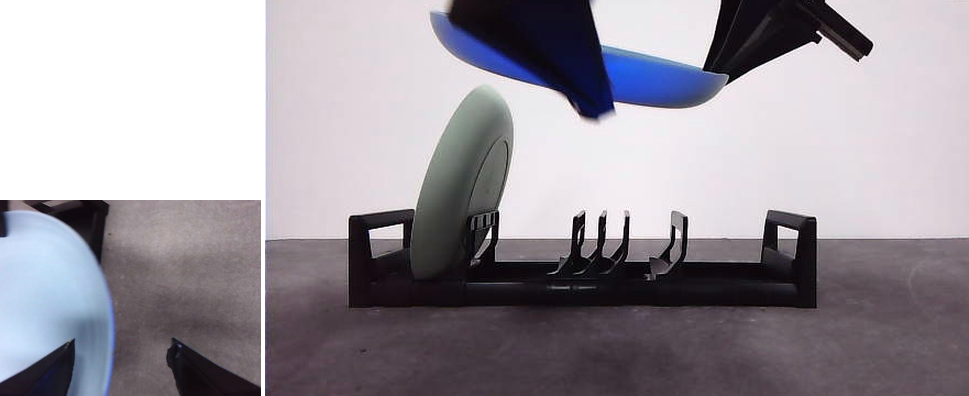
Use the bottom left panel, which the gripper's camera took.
With depth held fixed, what translation aligns the gripper with the blue plate at (23, 290)? I need it in cm. Answer: 7.7cm left, 1.6cm up
In gripper-forward terms, how far away is the blue plate at (23, 290) from the tips? I need it in cm. Answer: 5.7cm
To grab the squared loop handle at (84, 209), do I steer left or right? Answer: left
How far is the squared loop handle at (84, 209) beyond where the jaws currently end, along the gripper axis? I need it in cm. Answer: 27.6cm
